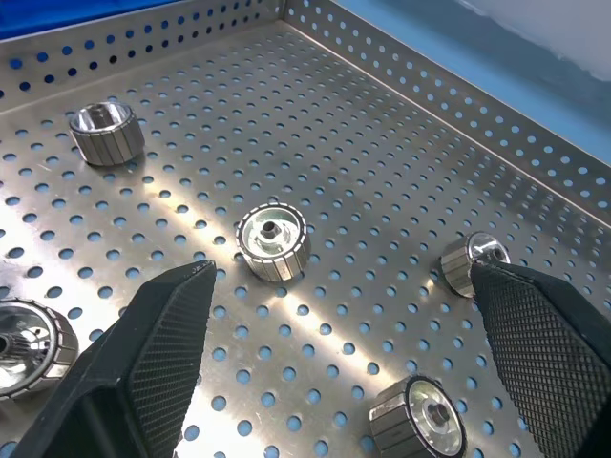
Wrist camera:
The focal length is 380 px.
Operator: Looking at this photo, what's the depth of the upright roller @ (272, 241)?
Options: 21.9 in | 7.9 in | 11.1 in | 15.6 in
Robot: 7.9 in
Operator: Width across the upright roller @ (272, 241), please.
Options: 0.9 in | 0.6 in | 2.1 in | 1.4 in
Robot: 1.4 in
